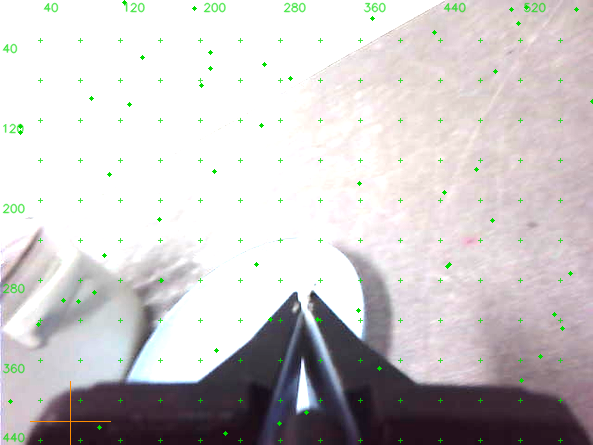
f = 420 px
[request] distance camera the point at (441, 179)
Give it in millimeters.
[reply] 334 millimeters.
